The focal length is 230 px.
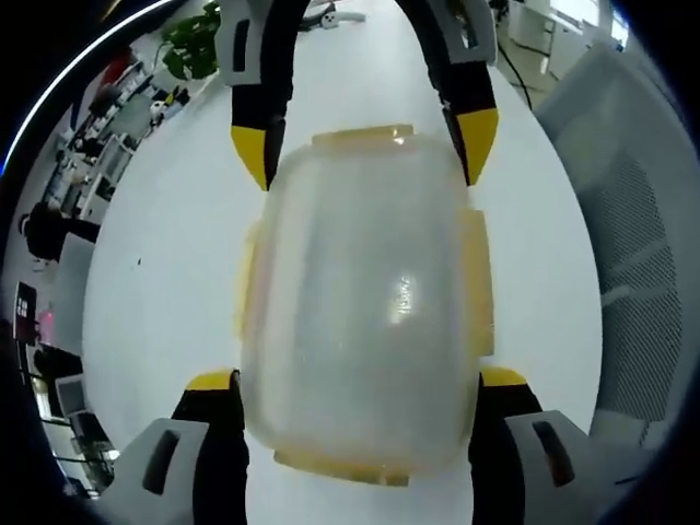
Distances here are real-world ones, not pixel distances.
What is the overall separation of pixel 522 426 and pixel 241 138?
0.176 meters

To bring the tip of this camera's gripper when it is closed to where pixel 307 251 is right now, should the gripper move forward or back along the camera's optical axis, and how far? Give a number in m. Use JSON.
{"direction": "forward", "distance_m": 0.021}

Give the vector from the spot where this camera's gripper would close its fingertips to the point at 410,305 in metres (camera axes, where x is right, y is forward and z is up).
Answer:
(0.032, -0.002, 0.028)

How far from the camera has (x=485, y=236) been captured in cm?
15.6

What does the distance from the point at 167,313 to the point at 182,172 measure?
247 mm

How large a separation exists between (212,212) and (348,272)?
205 millimetres

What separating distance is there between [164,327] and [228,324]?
121 millimetres

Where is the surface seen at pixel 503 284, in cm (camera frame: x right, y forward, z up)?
(10.8, 14.6, -1.6)

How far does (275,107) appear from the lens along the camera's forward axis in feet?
0.299

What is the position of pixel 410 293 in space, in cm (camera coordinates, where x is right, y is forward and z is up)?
(3.0, 12.4, -1.7)

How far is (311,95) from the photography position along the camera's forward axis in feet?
0.883

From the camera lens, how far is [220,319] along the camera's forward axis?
0.619 ft

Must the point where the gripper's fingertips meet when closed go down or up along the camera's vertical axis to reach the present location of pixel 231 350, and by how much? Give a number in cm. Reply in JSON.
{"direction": "down", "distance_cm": 2.8}

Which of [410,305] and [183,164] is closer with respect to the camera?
[410,305]

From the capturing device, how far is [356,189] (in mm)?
150

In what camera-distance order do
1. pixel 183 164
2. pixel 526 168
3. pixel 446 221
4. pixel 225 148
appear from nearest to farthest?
pixel 446 221 → pixel 526 168 → pixel 225 148 → pixel 183 164

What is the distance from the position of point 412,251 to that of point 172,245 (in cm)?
30.2

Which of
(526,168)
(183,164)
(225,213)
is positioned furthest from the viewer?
(183,164)

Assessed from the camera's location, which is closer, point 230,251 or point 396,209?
point 396,209

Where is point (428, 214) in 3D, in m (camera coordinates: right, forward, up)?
(0.045, 0.138, 0.030)

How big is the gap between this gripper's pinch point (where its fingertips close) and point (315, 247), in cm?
6.8

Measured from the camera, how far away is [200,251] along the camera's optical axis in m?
0.221

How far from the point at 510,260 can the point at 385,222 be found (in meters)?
0.102

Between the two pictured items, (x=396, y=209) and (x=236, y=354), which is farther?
(x=236, y=354)

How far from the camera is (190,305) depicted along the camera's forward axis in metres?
0.203

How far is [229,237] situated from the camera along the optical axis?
0.215m

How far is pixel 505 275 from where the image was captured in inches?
5.80
